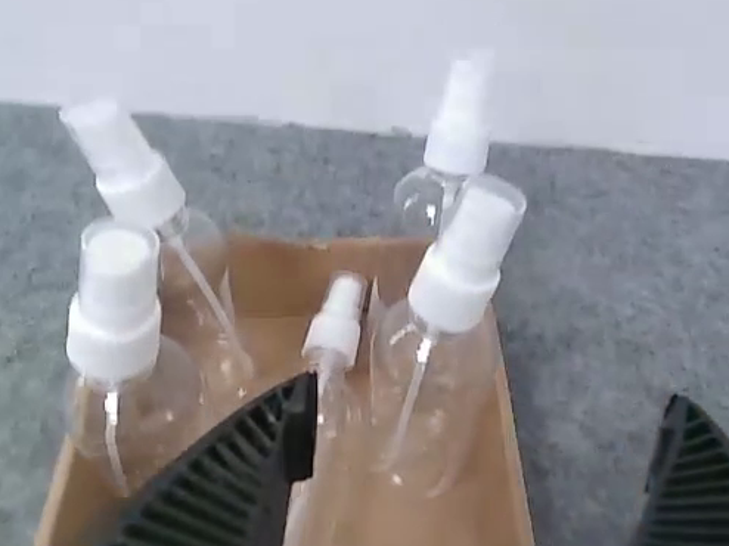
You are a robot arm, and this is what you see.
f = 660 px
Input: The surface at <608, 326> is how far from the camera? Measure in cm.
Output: About 36 centimeters from the camera.
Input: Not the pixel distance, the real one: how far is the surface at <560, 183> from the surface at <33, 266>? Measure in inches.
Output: Around 13 inches, point to point.
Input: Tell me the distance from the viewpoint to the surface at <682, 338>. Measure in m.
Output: Depth: 0.36 meters.
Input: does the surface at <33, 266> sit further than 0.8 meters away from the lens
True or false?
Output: False.
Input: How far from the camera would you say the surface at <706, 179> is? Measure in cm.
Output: Somewhere near 44 centimeters.
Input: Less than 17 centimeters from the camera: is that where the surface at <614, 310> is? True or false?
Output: False.
